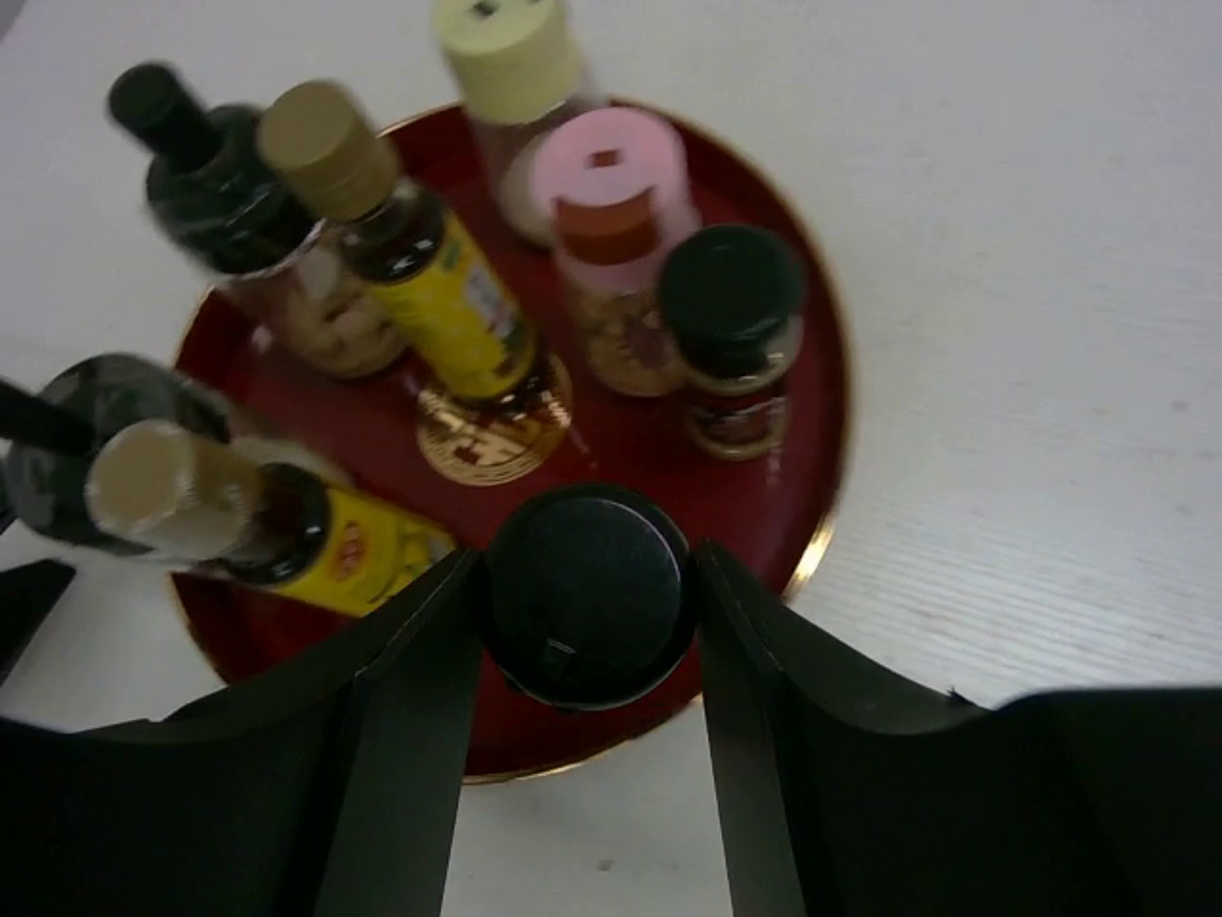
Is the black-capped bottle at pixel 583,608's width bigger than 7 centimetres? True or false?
False.
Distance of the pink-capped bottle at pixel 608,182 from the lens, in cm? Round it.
It's roughly 22 centimetres from the lens.
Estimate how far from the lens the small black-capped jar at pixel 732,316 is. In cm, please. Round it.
Maybe 21 centimetres.
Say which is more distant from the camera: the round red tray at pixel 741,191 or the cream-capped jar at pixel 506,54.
It's the round red tray.
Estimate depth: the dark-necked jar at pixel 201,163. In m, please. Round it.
0.24 metres from the camera.
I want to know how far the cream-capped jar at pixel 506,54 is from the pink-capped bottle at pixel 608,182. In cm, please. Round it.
7 centimetres or so.
